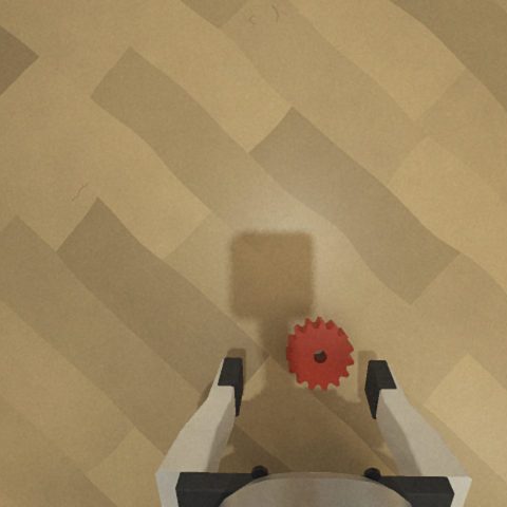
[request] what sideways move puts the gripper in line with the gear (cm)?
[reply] 1.0 cm right
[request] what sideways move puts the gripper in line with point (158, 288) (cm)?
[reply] 8.1 cm left
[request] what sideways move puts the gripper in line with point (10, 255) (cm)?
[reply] 16.5 cm left
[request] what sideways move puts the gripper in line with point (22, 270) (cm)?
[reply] 15.8 cm left
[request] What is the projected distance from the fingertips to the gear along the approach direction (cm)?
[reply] 0.6 cm
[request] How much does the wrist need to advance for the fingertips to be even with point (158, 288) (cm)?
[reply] 3.4 cm
